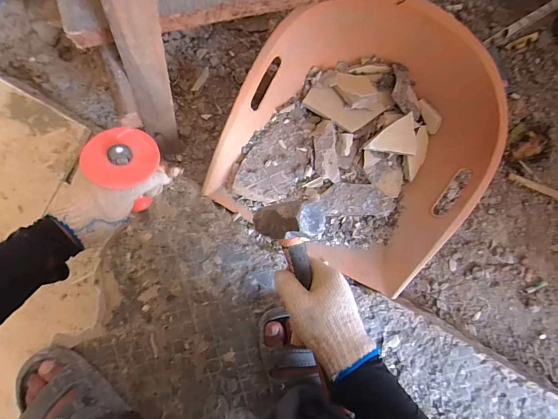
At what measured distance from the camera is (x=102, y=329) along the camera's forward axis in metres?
0.50

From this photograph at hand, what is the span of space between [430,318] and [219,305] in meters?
0.36

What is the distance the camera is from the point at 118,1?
312 mm

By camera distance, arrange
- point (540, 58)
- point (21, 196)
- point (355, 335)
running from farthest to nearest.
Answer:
point (540, 58)
point (21, 196)
point (355, 335)

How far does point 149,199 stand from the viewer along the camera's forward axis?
16.00 inches

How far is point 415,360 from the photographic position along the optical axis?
52.9cm

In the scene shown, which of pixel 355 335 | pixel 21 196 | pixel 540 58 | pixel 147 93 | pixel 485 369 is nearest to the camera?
pixel 355 335

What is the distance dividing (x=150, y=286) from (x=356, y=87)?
19.11 inches

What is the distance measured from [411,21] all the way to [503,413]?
26.82 inches

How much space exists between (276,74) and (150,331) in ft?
1.53

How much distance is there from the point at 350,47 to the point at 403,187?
0.873ft

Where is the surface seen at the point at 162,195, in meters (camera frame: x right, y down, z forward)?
(-0.184, -0.023, 0.497)

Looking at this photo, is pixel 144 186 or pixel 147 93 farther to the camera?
pixel 147 93

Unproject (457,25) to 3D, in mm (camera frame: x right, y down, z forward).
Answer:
(273, -280, 479)

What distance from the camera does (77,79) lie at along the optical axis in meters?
0.59

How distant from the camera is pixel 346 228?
0.54m

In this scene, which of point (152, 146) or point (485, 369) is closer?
point (152, 146)

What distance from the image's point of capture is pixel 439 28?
0.50 m

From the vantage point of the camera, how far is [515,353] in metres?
0.63

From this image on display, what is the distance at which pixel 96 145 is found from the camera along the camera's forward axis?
13.15 inches

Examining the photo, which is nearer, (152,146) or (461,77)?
(152,146)

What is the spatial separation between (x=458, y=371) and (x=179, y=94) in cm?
70.7

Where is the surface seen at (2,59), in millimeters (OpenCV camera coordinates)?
(-504, -272, 572)
